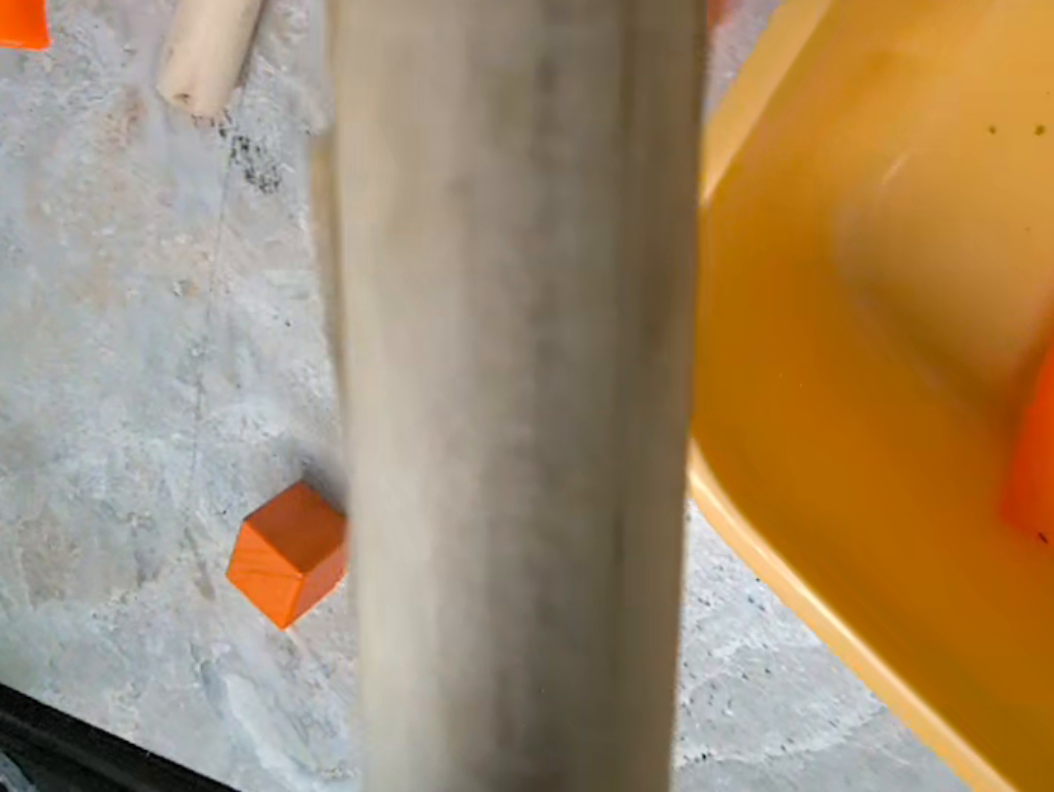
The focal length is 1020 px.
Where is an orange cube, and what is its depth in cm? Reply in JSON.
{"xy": [290, 547], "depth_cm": 34.4}
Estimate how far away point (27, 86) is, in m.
0.387
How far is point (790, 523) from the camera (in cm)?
19.6
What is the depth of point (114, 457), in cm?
42.5
